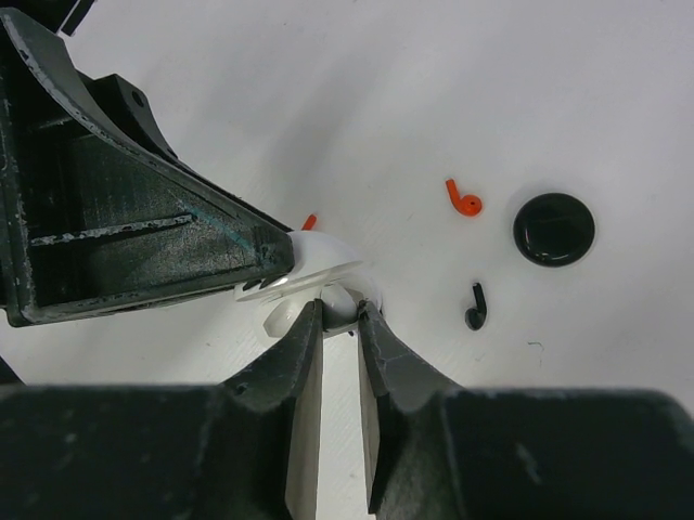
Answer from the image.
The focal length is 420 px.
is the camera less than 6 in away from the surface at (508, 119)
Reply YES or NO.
NO

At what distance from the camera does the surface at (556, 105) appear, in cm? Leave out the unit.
29.3

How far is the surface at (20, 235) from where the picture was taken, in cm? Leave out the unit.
12.5

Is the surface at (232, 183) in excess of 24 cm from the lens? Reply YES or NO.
YES

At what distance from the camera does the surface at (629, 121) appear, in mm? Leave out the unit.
281

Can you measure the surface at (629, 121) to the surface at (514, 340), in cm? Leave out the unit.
16.6

